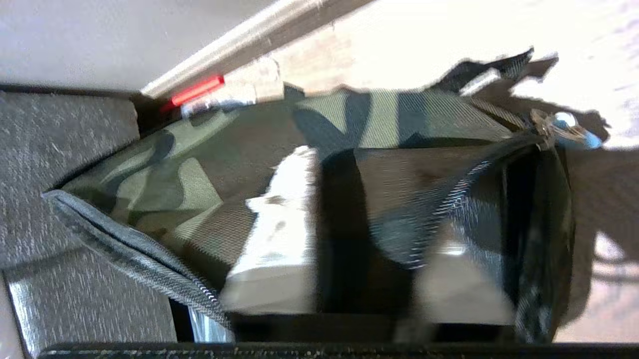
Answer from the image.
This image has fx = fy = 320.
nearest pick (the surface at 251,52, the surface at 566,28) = surface at 566,28
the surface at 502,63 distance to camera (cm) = 30.1
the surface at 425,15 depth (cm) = 34.6
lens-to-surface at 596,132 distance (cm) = 27.5
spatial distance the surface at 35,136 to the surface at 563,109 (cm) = 66.9
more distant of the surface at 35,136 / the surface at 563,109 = surface at 35,136
